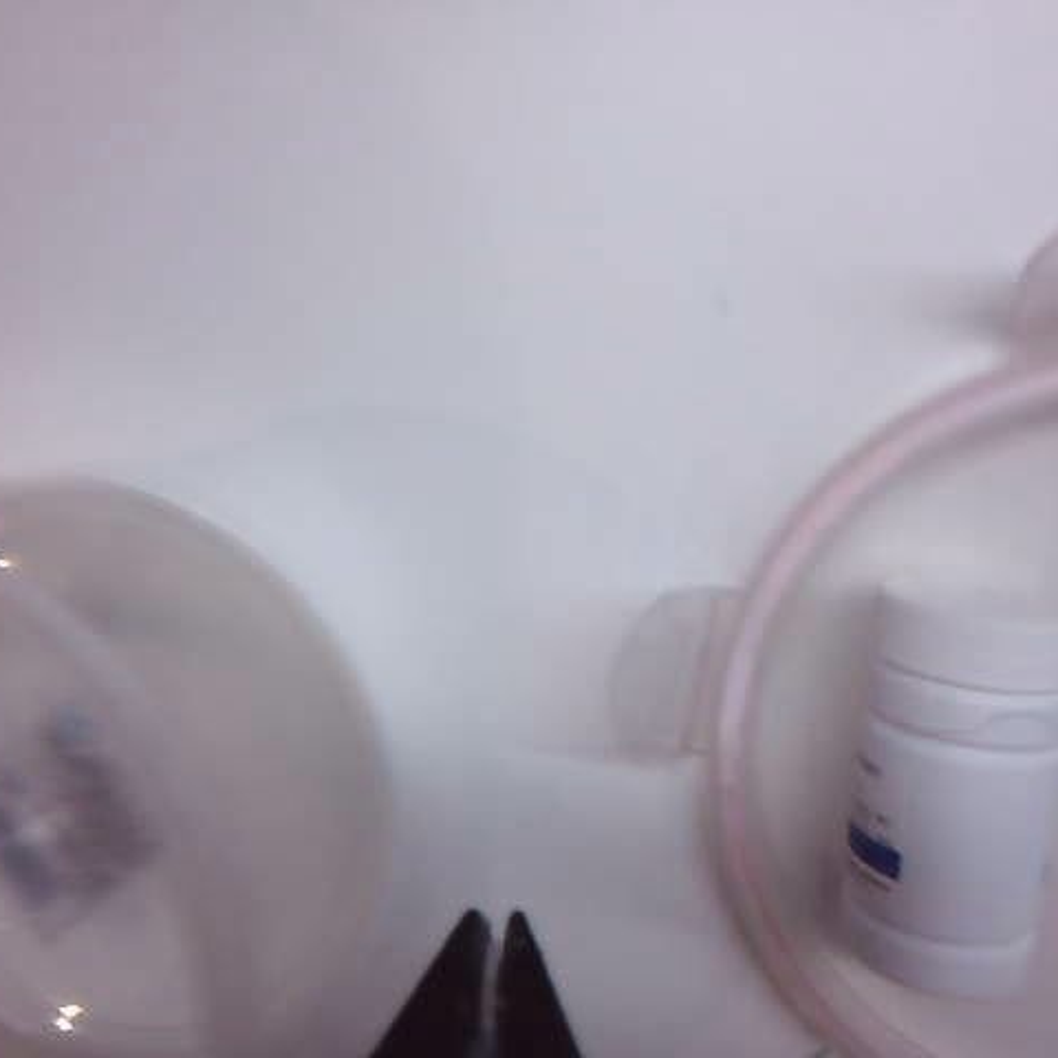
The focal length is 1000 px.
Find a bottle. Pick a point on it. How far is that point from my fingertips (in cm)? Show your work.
Where the fingertips would meet: pixel (487, 916), depth: about 9.6 cm
Bottle: pixel (968, 726), depth: about 15.6 cm
Ahead = object depth - fingertip depth = 15.6 - 9.6 = 6.0 cm
Right of the fingertips: about 6.9 cm
Down from the fingertips: about -0.6 cm
Total distance = sqrt(ahead^2 + right^2 + down^2) = sqrt(6.0^2 + 6.9^2 + (-0.6)^2) = 9.2 cm
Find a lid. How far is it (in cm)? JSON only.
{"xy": [957, 633], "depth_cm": 15.5}
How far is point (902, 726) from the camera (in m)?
0.160
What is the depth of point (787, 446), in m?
0.188
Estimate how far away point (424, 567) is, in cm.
20.9
